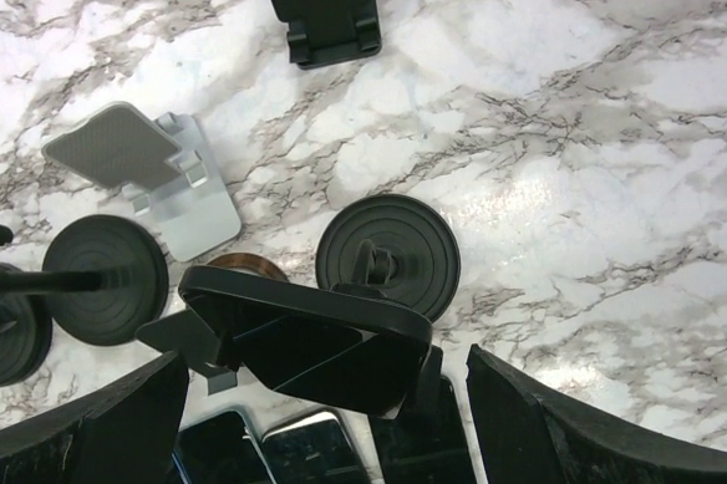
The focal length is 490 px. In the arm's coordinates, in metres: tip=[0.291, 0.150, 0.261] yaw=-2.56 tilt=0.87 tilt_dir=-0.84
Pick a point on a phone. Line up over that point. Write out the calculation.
Phone: at (305, 341)
Where the gripper would land: (326, 363)
Offset right in the picture ≈ -0.006 m
Offset up in the picture ≈ 0.007 m
Picture right, in the arm's axes = (cos(yaw), sin(yaw)) = (cos(-2.56), sin(-2.56)) = (-0.836, -0.549)
Picture up, in the arm's axes = (-sin(yaw), cos(yaw)) = (0.549, -0.836)
Move = offset right · picture right + offset up · picture up = -0.006 · (-0.836, -0.549) + 0.007 · (0.549, -0.836) = (0.009, -0.003) m
Target = tip + move = (0.291, 0.150) + (0.009, -0.003) = (0.300, 0.147) m
Distance to move = √(0.009² + (-0.003)²) = 0.009 m
Already lined up (within 0.02 m)? 0.009 < 0.02, so yes
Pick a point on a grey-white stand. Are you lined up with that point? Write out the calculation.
Grey-white stand: at (150, 167)
Where the gripper would land: (326, 363)
Offset right in the picture ≈ -0.165 m
Offset up in the picture ≈ 0.113 m
Picture right, in the arm's axes = (cos(yaw), sin(yaw)) = (cos(-2.56), sin(-2.56)) = (-0.836, -0.549)
Picture up, in the arm's axes = (-sin(yaw), cos(yaw)) = (0.549, -0.836)
Move = offset right · picture right + offset up · picture up = -0.165 · (-0.836, -0.549) + 0.113 · (0.549, -0.836) = (0.200, -0.004) m
Target = tip + move = (0.291, 0.150) + (0.200, -0.004) = (0.491, 0.146) m
Distance to move = √(0.200² + (-0.004)²) = 0.200 m
Lined up (within 0.02 m)? 0.200 ≥ 0.02, so no
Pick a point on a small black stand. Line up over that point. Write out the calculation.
Small black stand: at (328, 30)
Where the gripper would land: (326, 363)
Offset right in the picture ≈ -0.041 m
Offset up in the picture ≈ 0.217 m
Picture right, in the arm's axes = (cos(yaw), sin(yaw)) = (cos(-2.56), sin(-2.56)) = (-0.836, -0.549)
Picture up, in the arm's axes = (-sin(yaw), cos(yaw)) = (0.549, -0.836)
Move = offset right · picture right + offset up · picture up = -0.041 · (-0.836, -0.549) + 0.217 · (0.549, -0.836) = (0.153, -0.159) m
Target = tip + move = (0.291, 0.150) + (0.153, -0.159) = (0.444, -0.009) m
Distance to move = √(0.153² + (-0.159)²) = 0.221 m
Already lined up (within 0.02 m)? 0.221 ≥ 0.02, so no
